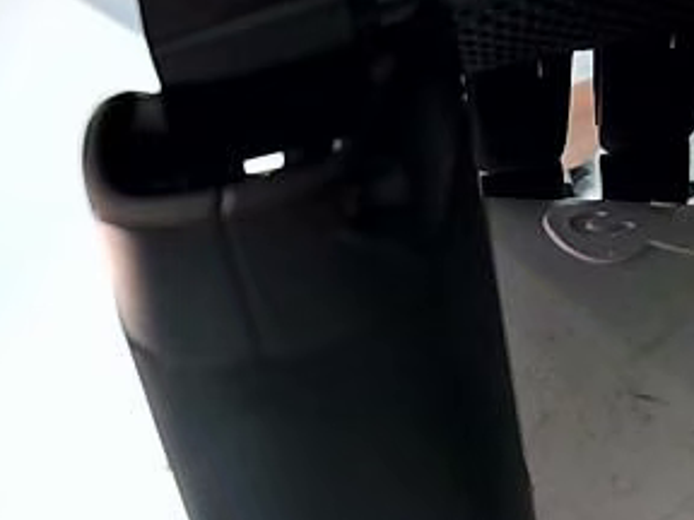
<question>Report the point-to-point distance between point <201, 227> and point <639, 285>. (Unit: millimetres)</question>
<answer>59 mm</answer>
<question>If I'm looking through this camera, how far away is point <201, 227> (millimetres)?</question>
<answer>48 mm</answer>
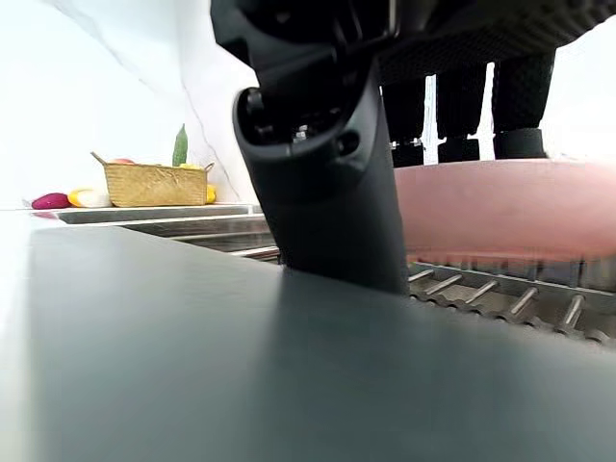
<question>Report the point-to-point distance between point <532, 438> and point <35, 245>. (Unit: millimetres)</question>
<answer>162 mm</answer>
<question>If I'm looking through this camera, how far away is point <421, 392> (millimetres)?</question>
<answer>28 mm</answer>
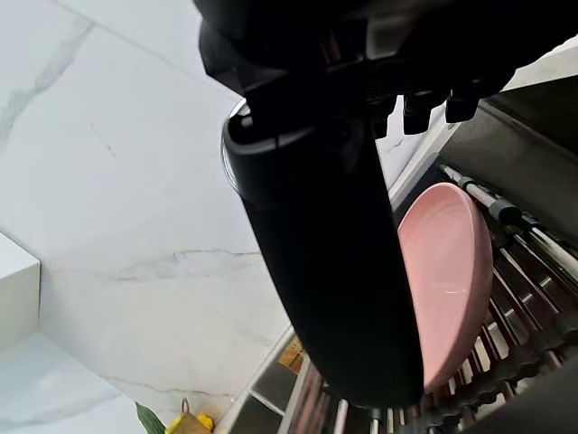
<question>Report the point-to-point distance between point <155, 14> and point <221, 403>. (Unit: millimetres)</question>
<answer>871 mm</answer>
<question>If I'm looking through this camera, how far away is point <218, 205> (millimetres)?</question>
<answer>563 mm</answer>
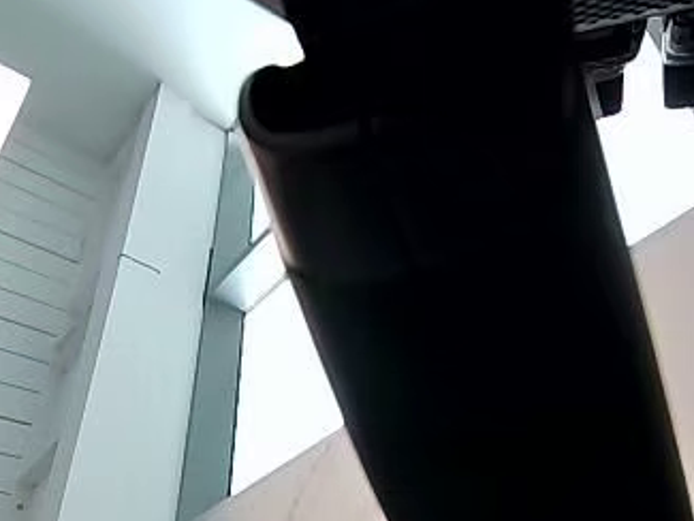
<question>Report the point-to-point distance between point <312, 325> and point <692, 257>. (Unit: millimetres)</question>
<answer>735 mm</answer>
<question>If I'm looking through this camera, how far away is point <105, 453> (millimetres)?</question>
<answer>1739 mm</answer>
